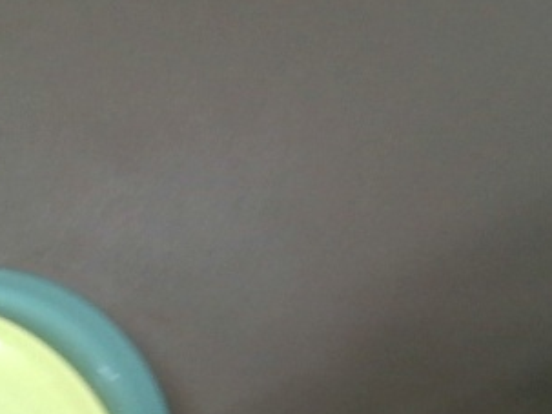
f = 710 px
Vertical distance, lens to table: 30.7 centimeters
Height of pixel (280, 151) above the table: 0.0 centimeters
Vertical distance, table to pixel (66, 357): 3.1 centimeters
